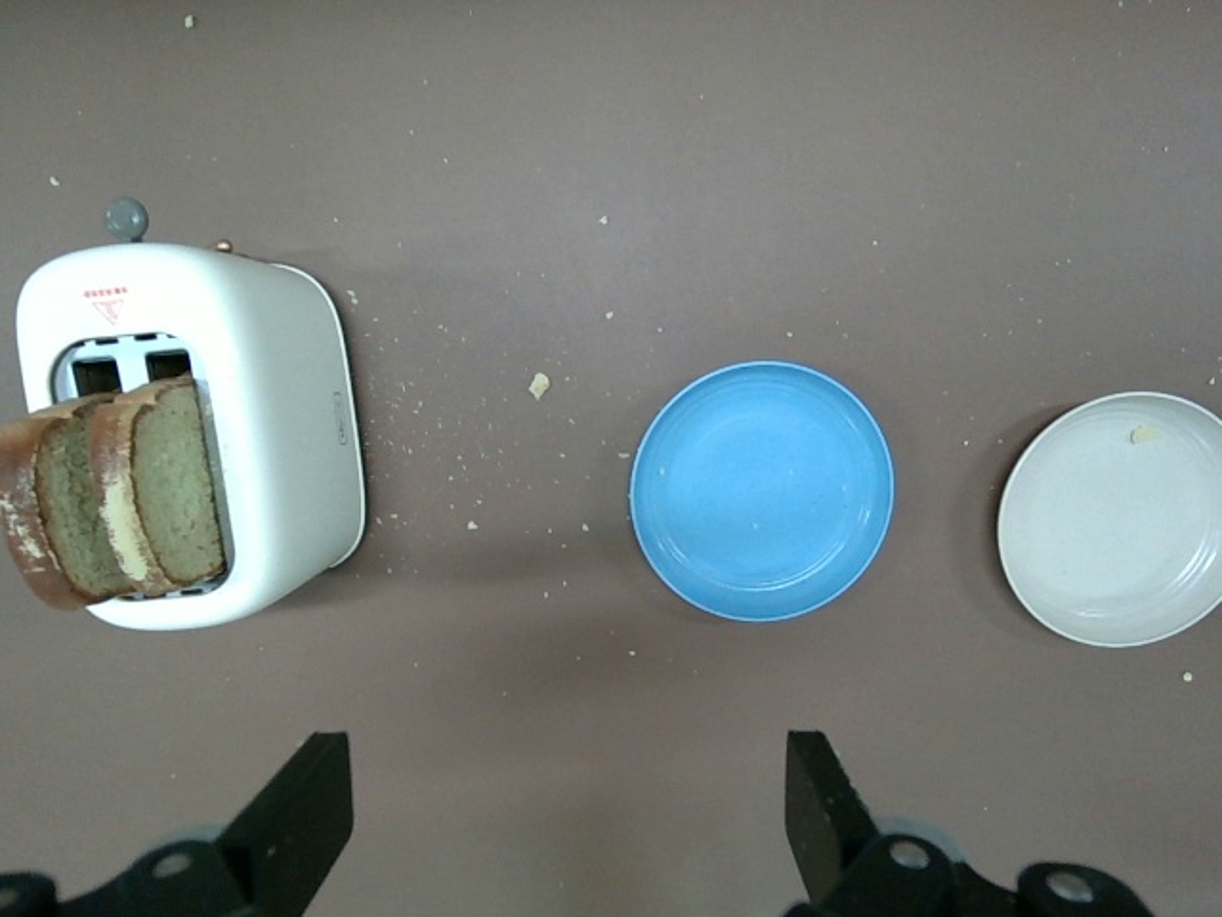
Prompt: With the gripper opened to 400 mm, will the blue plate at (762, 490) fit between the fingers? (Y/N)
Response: Y.

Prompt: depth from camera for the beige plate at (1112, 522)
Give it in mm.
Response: 561 mm.

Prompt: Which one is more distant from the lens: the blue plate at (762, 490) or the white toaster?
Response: The blue plate.

